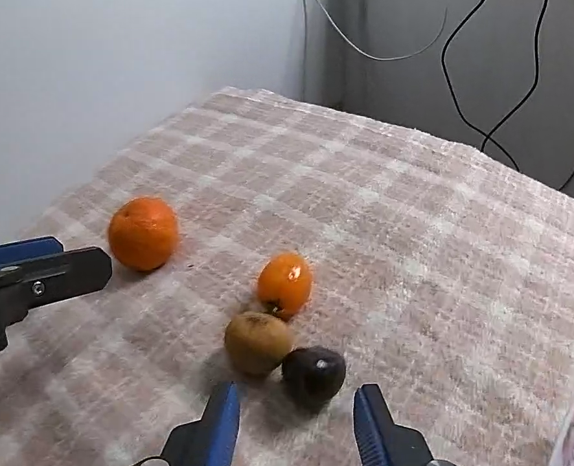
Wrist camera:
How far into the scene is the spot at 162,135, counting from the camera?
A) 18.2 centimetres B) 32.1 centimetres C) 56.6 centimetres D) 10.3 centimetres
B
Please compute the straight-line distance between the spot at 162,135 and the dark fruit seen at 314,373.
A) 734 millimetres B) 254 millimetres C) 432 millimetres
B
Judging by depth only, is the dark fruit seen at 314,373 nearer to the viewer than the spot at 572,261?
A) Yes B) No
A
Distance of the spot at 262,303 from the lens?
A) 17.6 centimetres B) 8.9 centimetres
A
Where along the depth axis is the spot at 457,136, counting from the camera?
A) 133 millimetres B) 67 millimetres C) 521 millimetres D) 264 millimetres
C
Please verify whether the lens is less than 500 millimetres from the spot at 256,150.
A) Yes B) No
A
